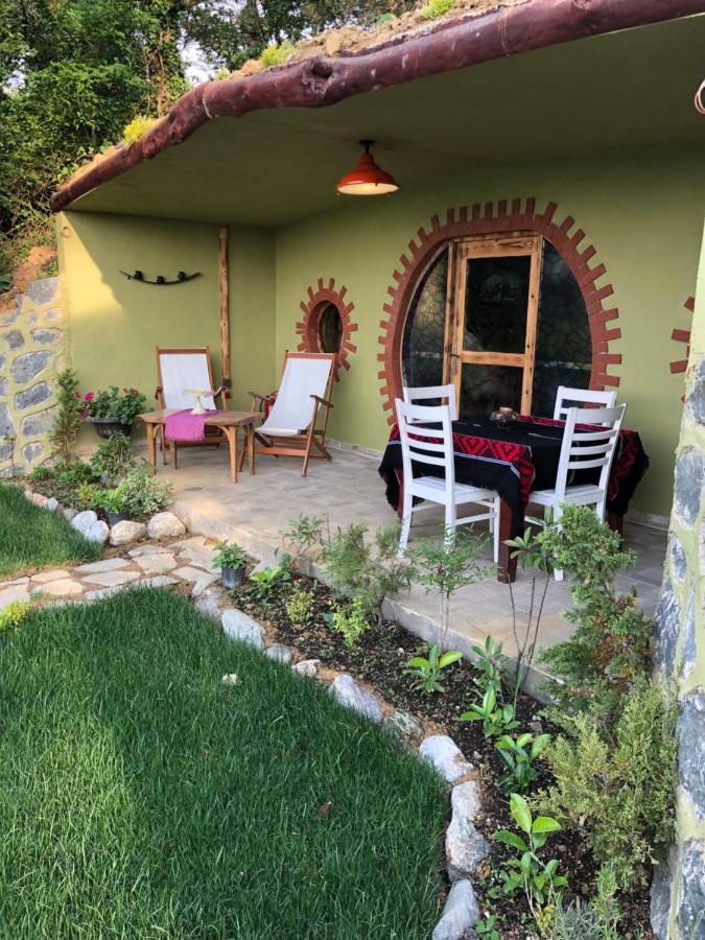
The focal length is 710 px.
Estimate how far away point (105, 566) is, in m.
4.238
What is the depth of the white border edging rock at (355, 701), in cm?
263.1
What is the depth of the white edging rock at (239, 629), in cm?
328.5
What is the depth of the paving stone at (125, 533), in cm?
469.5
